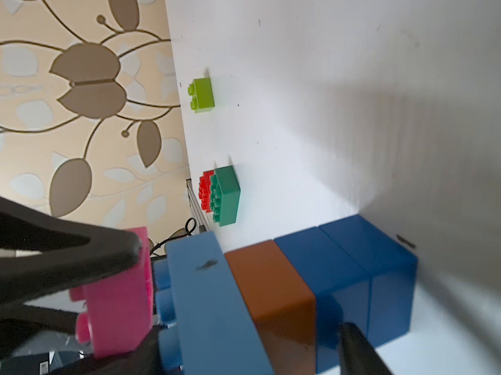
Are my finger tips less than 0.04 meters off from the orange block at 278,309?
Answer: Yep.
